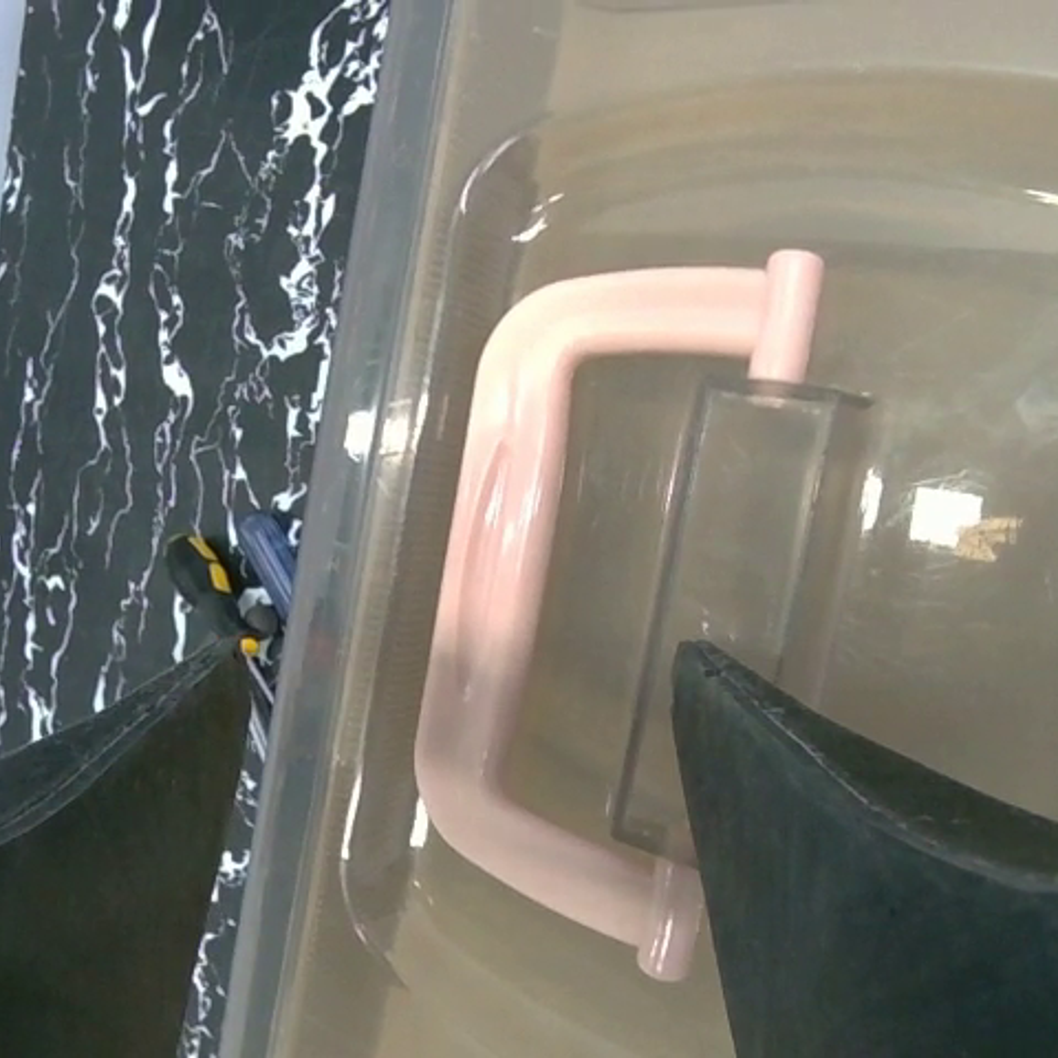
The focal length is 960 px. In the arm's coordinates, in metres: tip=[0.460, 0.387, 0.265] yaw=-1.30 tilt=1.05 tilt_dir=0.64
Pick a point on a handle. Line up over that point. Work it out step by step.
Handle: at (657, 309)
Going straight down, the gripper lands at: (544, 651)
Offset right in the image ≈ 0.024 m
Offset up in the image ≈ 0.059 m
Image right, in the arm's axes = (cos(yaw), sin(yaw)) = (cos(-1.30), sin(-1.30)) = (0.267, -0.964)
Image up, in the arm's axes = (-sin(yaw), cos(yaw)) = (0.964, 0.267)
Move = offset right × image right + offset up × image up = 0.024 × (0.267, -0.964) + 0.059 × (0.964, 0.267) = (0.063, -0.007) m
New position = tip + move = (0.460, 0.387) + (0.063, -0.007) = (0.523, 0.380) m
Distance to move = √(0.063² + (-0.007)²) = 0.063 m
Lined up already (within 0.02 m)? 0.063 ≥ 0.02, so no
